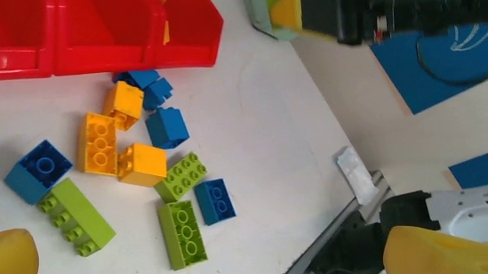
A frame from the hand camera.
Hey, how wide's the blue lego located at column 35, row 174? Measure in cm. Approximately 3.1 centimetres.
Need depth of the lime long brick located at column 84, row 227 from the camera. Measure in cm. The camera is 27.9 centimetres from the lime long brick located at column 84, row 227.
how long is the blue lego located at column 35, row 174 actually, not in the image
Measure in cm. I'd say 4.6 centimetres.
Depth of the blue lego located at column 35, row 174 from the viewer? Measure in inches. Around 10.8 inches.
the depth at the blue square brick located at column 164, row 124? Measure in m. Estimated at 0.390 metres.
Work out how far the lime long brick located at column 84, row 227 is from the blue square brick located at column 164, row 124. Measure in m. The distance is about 0.146 metres.
